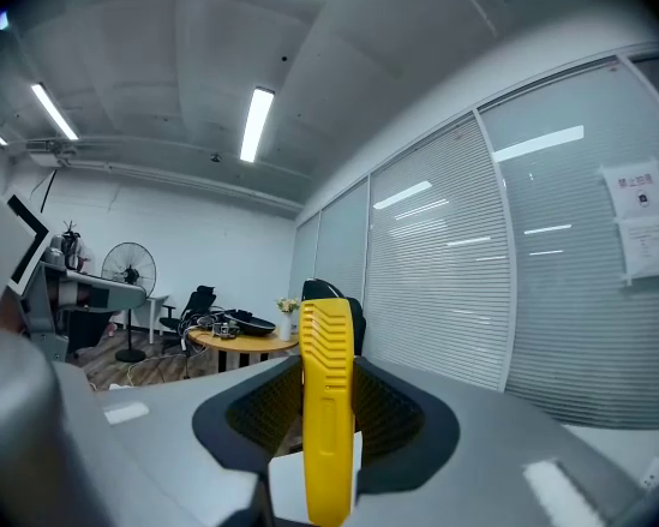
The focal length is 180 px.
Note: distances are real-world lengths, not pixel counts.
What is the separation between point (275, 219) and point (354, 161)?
2.036 meters

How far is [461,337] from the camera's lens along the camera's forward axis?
75.4 cm

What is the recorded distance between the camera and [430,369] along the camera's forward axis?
0.853 m

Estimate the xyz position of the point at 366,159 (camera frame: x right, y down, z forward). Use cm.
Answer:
(38.5, -109.8, 175.4)

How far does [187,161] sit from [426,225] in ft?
14.084

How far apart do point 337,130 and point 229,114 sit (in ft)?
5.554

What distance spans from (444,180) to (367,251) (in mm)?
800

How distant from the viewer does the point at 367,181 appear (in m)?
1.670

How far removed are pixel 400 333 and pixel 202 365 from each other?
230.8cm

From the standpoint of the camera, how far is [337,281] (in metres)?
1.872

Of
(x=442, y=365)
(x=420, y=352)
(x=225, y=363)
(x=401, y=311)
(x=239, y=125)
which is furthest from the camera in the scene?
(x=239, y=125)

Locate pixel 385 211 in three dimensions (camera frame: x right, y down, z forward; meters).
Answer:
(0.454, -0.420, 1.413)

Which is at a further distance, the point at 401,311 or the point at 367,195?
the point at 367,195

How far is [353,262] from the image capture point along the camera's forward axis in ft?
5.563

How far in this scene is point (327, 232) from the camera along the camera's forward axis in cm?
228.7

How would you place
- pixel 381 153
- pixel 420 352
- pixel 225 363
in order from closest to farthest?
pixel 420 352 < pixel 225 363 < pixel 381 153

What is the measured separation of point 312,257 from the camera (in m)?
2.555

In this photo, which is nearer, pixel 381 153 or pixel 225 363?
pixel 225 363

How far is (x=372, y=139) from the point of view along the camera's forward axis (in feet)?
5.607

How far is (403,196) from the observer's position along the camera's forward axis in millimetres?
1270

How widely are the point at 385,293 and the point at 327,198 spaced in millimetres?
1658

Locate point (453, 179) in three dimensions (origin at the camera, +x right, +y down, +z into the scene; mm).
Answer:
(743, -516, 927)

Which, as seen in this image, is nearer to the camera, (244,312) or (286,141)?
(244,312)
